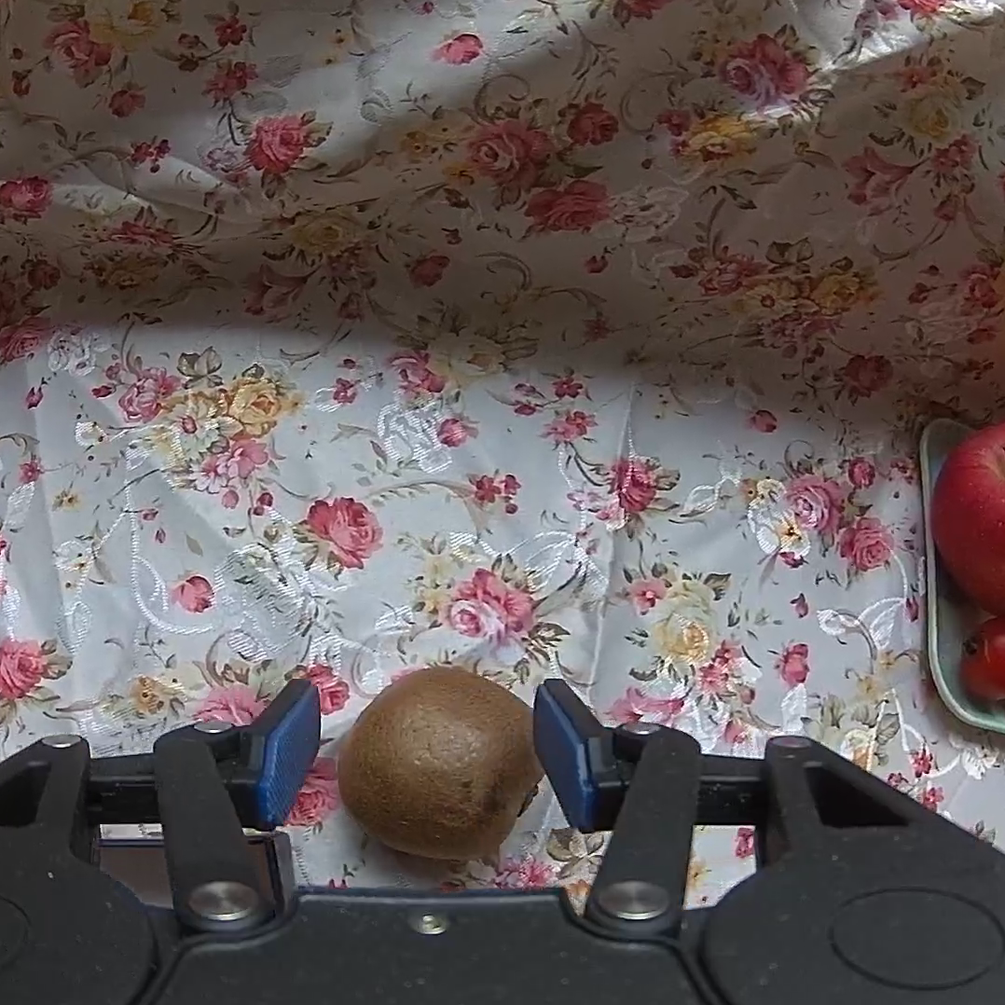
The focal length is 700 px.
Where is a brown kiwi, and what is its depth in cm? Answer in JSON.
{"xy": [437, 769], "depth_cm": 16.2}
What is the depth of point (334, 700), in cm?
20.2
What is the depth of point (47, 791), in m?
0.08
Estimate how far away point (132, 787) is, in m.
0.09
